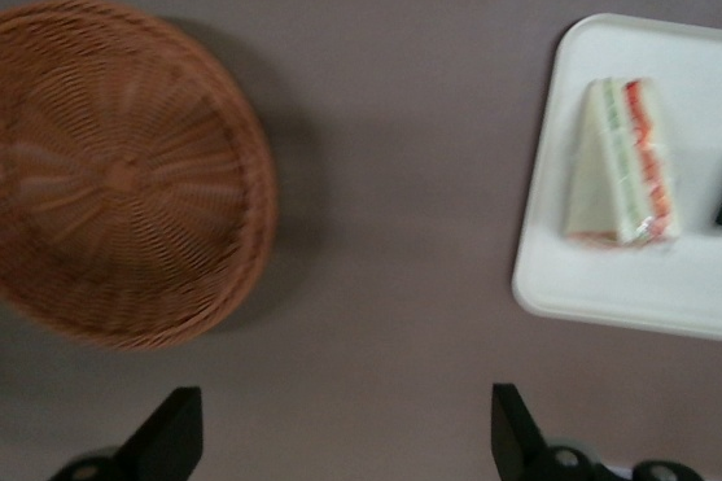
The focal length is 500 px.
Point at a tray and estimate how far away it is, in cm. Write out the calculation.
Location: (674, 304)
Endpoints: (668, 332), (709, 29)
Apparent span = √((709 − 668)² + (332 − 29)²) = 306 px
Physical span ≈ 27.3 cm
Depth = focal length × physical span ÷ apparent span = 500 × 27.3 ÷ 306 = 44.6 cm
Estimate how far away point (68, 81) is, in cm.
42.7
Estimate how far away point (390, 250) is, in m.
0.468
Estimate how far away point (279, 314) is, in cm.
48.7
